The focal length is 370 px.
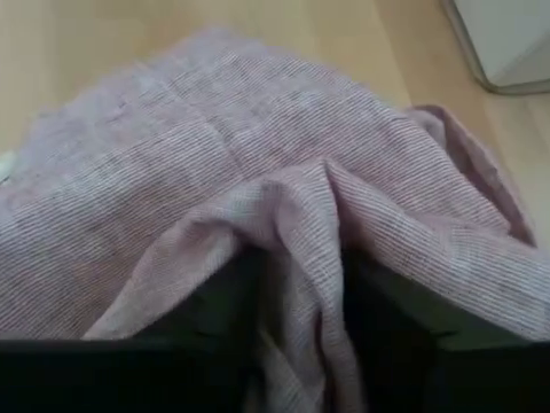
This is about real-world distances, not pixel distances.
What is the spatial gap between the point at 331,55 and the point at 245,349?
18.8 cm

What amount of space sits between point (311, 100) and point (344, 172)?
3.0 cm

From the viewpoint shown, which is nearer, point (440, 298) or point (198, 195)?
point (440, 298)

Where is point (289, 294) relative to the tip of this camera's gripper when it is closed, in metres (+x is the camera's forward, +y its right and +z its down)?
(-0.023, -0.004, 0.002)

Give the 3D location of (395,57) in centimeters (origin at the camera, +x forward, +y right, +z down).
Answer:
(23.1, 7.5, -9.2)

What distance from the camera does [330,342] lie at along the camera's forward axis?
0.268 feet

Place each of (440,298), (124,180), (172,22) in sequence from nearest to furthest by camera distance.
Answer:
(440,298)
(124,180)
(172,22)

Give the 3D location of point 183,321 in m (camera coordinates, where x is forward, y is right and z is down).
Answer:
(0.063, -0.016, 0.020)

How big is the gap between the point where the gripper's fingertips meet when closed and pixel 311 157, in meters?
0.033

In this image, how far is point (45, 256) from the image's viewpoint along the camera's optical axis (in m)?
0.092

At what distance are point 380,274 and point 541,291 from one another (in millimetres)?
37

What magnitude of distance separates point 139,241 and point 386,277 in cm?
6.3

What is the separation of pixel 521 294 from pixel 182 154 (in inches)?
3.53

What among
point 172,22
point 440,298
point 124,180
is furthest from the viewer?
point 172,22

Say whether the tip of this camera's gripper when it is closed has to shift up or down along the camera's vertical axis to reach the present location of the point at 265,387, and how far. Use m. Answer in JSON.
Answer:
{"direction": "down", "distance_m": 0.024}

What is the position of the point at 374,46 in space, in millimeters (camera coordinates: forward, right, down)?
(229, 61, -98)

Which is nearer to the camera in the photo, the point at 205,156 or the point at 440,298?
the point at 440,298

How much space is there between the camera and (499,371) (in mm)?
46

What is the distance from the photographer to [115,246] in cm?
9.7

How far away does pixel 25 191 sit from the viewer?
98 millimetres

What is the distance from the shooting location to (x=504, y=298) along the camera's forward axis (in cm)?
8.4

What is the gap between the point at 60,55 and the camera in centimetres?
19.1

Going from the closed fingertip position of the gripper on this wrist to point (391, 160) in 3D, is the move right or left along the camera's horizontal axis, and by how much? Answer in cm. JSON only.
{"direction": "right", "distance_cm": 2.6}

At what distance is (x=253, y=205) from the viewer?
88 mm

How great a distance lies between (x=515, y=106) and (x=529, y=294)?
19.7 cm

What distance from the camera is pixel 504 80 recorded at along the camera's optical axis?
22.6cm
